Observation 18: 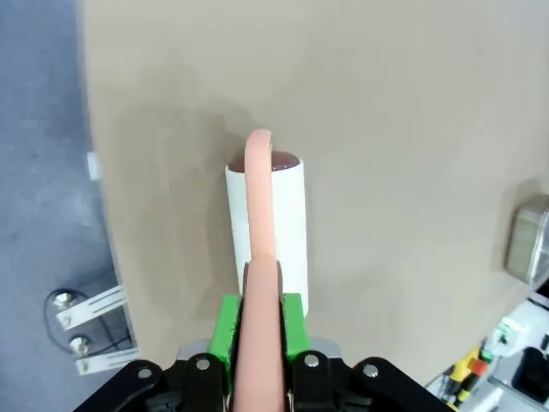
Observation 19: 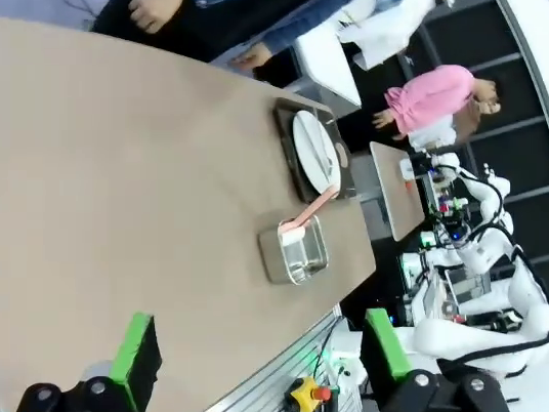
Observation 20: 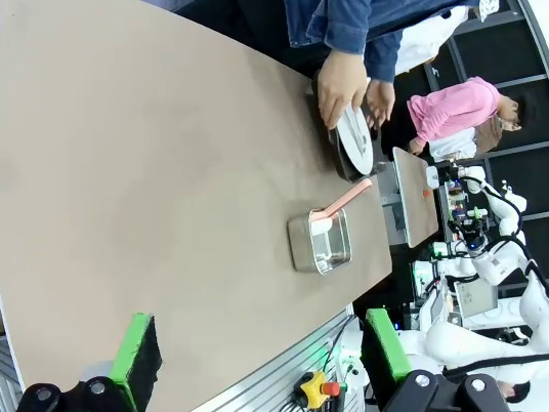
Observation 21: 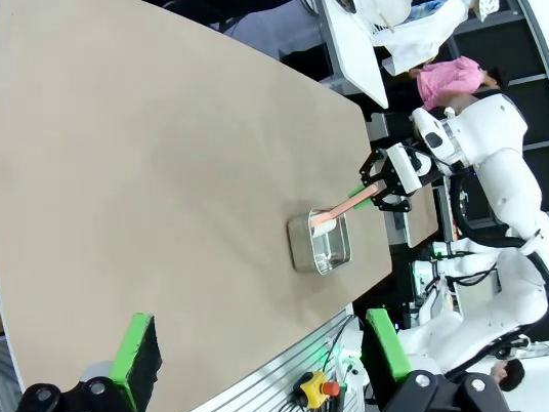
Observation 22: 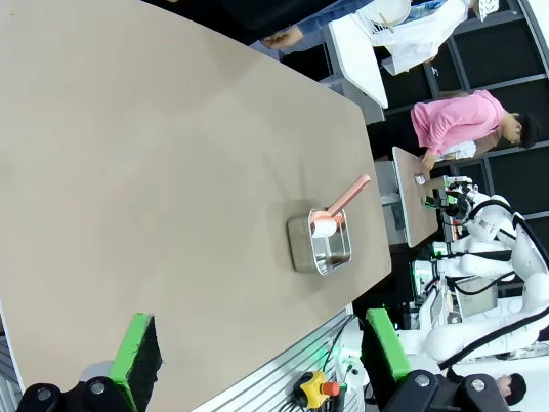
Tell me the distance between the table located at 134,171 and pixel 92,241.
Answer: 10.8 centimetres
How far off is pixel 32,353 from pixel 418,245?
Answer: 245.7 centimetres
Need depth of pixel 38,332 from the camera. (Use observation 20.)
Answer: 29.7 centimetres
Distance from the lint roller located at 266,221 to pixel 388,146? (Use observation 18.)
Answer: 17.2 centimetres
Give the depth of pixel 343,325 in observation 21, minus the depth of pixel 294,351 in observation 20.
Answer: 24.3 centimetres
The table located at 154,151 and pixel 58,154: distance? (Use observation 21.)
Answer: 14.0 centimetres
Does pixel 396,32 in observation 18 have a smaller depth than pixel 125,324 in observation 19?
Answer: yes
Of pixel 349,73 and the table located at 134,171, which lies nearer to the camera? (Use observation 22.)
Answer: the table located at 134,171
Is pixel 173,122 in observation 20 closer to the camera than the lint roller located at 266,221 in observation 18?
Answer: no
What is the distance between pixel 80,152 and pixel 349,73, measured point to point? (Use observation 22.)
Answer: 122.6 centimetres
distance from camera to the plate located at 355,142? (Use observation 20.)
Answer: 101.7 centimetres
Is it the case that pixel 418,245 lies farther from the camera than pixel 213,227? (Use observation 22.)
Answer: yes
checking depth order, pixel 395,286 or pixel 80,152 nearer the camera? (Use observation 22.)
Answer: pixel 80,152
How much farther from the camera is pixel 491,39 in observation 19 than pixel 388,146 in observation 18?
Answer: 371.3 centimetres
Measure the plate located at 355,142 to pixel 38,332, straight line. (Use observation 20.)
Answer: 90.5 centimetres
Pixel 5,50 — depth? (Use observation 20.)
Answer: 30.5 centimetres
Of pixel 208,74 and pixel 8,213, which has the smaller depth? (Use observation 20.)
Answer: pixel 8,213
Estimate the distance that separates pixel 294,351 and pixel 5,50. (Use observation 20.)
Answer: 89.2 centimetres
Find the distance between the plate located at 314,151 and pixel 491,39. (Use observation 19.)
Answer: 456.6 centimetres
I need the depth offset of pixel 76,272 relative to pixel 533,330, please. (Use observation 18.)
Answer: 16.2 centimetres
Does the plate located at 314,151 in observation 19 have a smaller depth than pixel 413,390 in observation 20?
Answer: no
